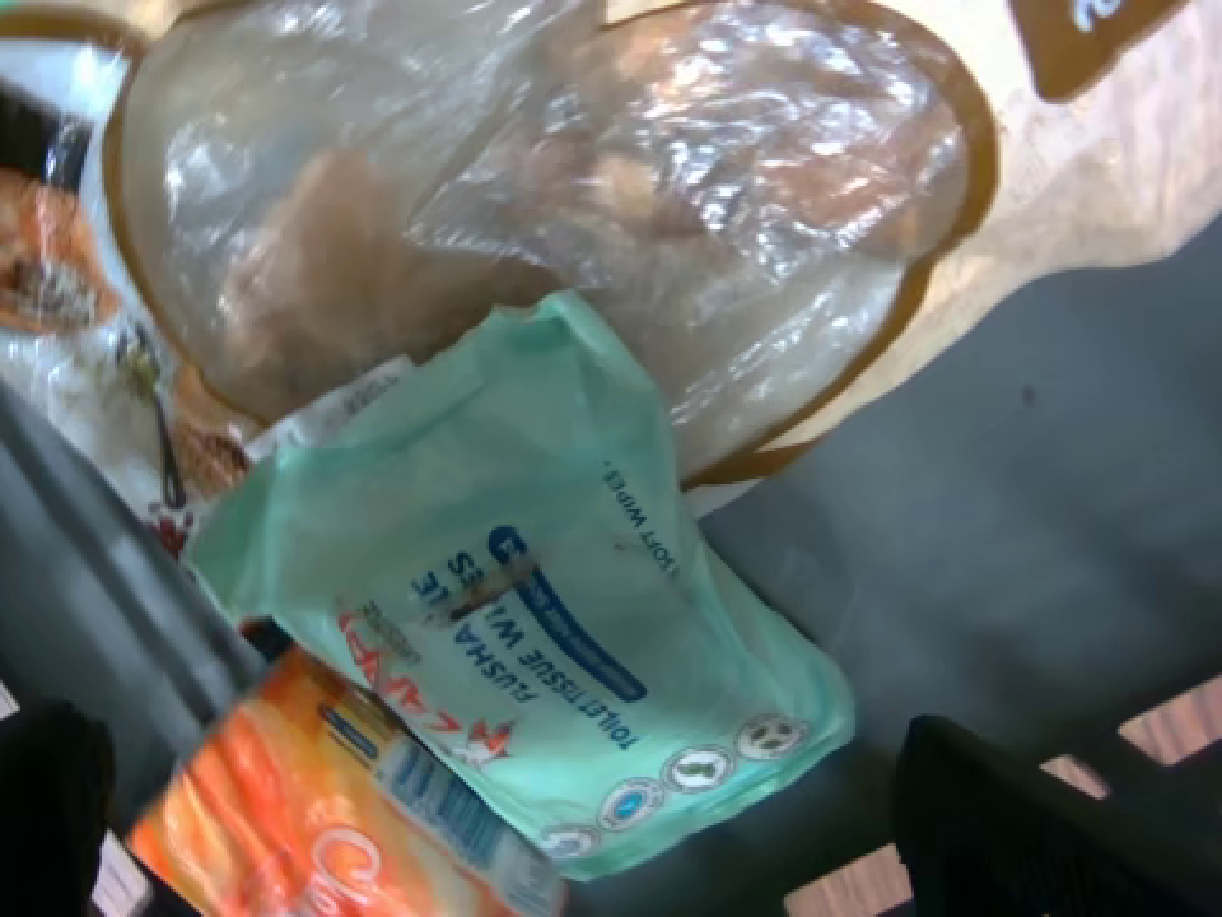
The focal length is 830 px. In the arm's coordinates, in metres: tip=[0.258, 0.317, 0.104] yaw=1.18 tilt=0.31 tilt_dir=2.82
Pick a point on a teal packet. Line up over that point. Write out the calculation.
Teal packet: pixel (469, 548)
Going straight down, the gripper lands at: (489, 658)
Offset right in the picture ~ -0.003 m
Offset up in the picture ~ 0.017 m
Picture right, in the arm's axes = (cos(yaw), sin(yaw)) = (cos(1.18), sin(1.18)) = (0.381, 0.925)
Picture up, in the arm's axes = (-sin(yaw), cos(yaw)) = (-0.925, 0.381)
Move = offset right * picture right + offset up * picture up = -0.003 * (0.381, 0.925) + 0.017 * (-0.925, 0.381) = (-0.017, 0.004) m
New position = tip + move = (0.258, 0.317) + (-0.017, 0.004) = (0.241, 0.321) m
Distance to move = sqrt((-0.017)**2 + 0.004**2) = 0.017 m
Lined up to begin with (within 0.02 m)? 0.017 < 0.02, so yes
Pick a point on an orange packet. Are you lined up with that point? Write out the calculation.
Orange packet: pixel (316, 818)
Going straight down, the gripper lands at: (489, 658)
Offset right in the picture ~ -0.031 m
Offset up in the picture ~ -0.038 m
Picture right, in the arm's axes = (cos(yaw), sin(yaw)) = (cos(1.18), sin(1.18)) = (0.381, 0.925)
Picture up, in the arm's axes = (-sin(yaw), cos(yaw)) = (-0.925, 0.381)
Move = offset right * picture right + offset up * picture up = -0.031 * (0.381, 0.925) + (-0.038) * (-0.925, 0.381) = (0.023, -0.043) m
New position = tip + move = (0.258, 0.317) + (0.023, -0.043) = (0.281, 0.274) m
Distance to move = sqrt(0.023**2 + (-0.043)**2) = 0.049 m
Lined up (within 0.02 m)? 0.049 >= 0.02, so no
